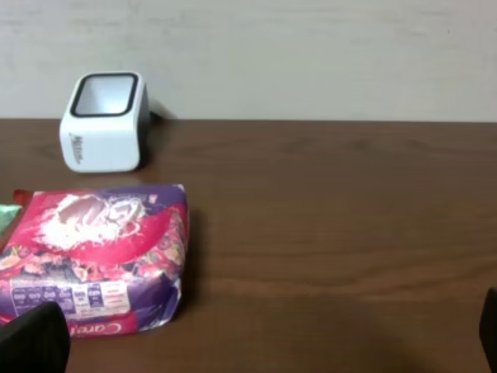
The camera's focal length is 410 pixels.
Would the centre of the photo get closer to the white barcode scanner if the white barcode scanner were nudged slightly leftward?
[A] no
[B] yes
A
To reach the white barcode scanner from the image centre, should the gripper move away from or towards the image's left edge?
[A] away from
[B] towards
B
